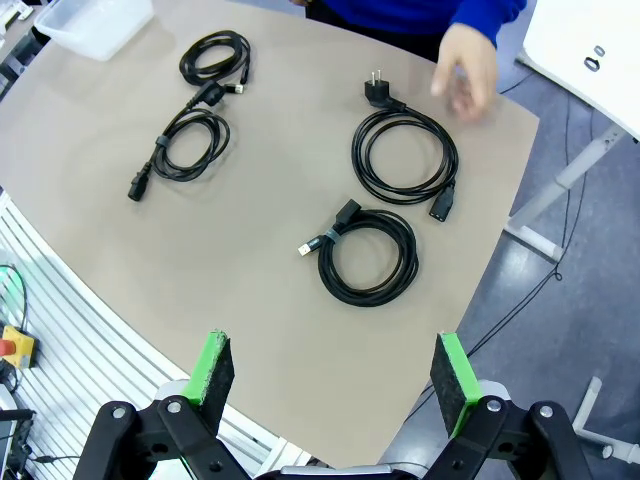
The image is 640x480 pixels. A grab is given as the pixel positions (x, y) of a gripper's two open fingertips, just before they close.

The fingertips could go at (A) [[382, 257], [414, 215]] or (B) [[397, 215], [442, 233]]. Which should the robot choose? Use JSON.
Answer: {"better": "A", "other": "finger_hits_object"}

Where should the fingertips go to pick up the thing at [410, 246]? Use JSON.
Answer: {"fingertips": [[387, 260], [423, 265]]}

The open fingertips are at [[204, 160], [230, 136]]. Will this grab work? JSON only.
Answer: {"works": false, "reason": "too_narrow"}

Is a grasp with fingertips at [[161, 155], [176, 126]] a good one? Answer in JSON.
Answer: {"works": false, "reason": "too_narrow"}

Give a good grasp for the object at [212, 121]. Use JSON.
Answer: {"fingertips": [[201, 139], [228, 166]]}

